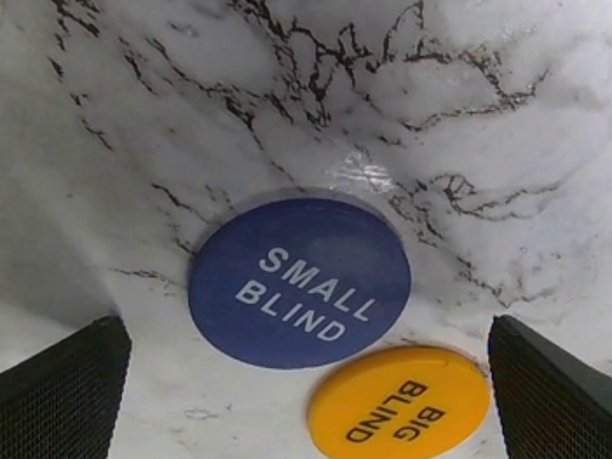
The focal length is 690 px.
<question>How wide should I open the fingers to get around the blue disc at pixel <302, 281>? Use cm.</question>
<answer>Roughly 4.7 cm.</answer>
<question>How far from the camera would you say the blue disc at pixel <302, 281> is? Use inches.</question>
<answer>Roughly 5.7 in.</answer>
